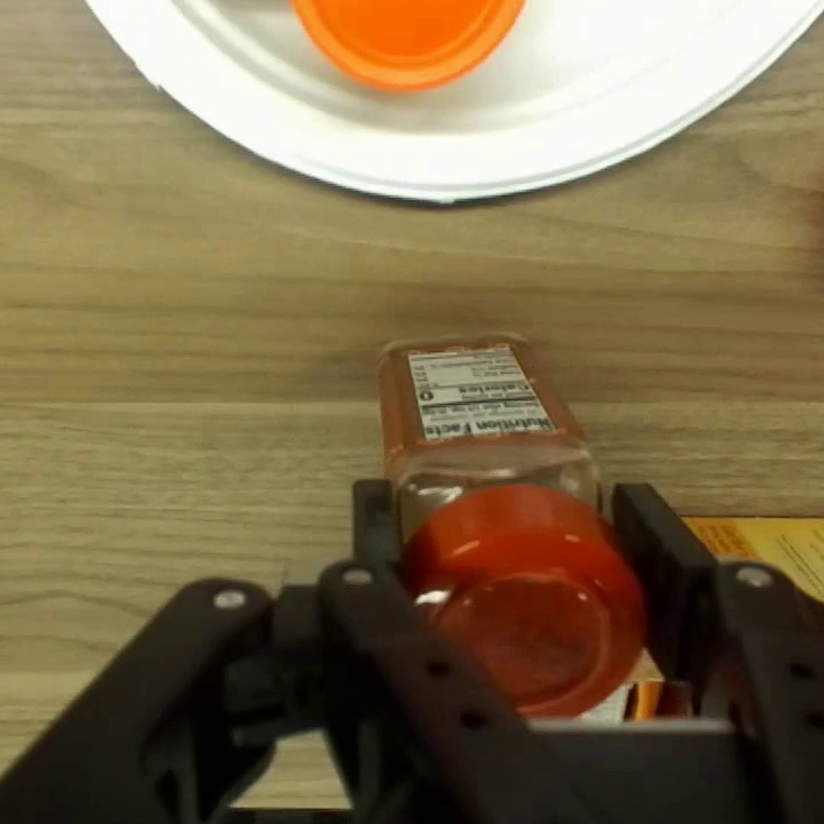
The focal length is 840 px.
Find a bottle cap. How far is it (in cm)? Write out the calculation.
Location: (519, 565)
Edges: (450, 503), (626, 679)
Size in the image = √((626 − 450)² + (679 − 503)²) = 249 px
Real size ≈ 4.3 cm
Distance = focal length × real size ÷ size in the image = 840 × 4.3 ÷ 249 = 14.5 cm
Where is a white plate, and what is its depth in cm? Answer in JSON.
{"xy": [607, 70], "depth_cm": 21.6}
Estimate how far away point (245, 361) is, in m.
0.261
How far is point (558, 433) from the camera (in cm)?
16.6
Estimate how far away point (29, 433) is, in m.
0.272
